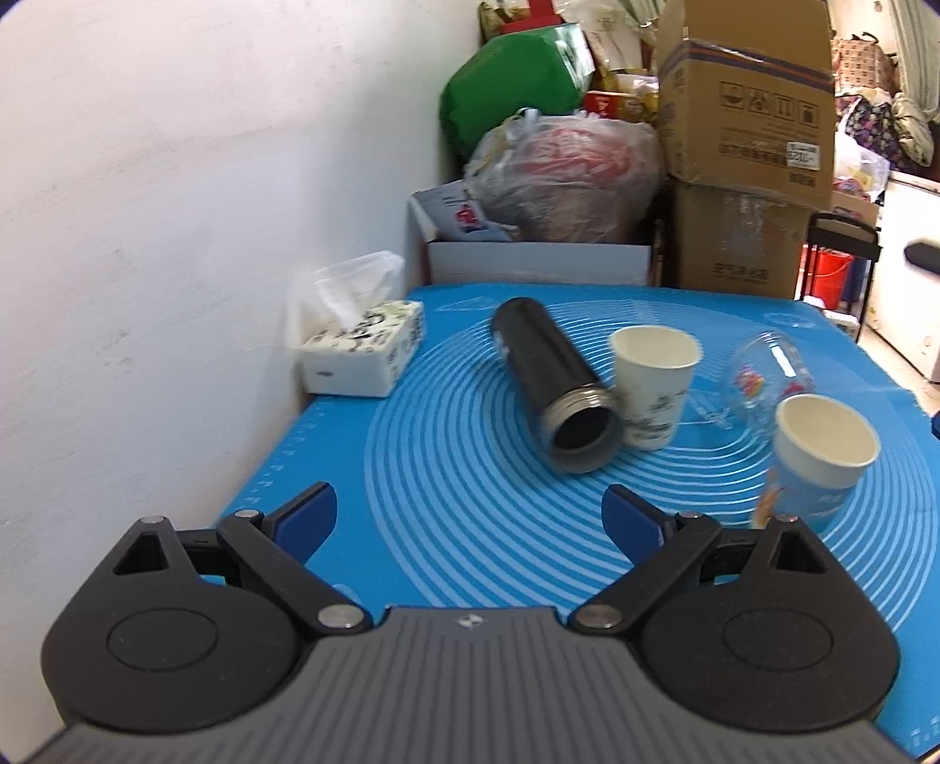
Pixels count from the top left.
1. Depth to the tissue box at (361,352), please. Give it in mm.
392 millimeters
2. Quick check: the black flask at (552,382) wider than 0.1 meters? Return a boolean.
False
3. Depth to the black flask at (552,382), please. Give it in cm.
30.3 centimeters
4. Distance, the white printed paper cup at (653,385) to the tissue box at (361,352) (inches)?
9.9 inches
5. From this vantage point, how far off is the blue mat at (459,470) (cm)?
32.0 centimeters
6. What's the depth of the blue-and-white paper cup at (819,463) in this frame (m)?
0.170 meters
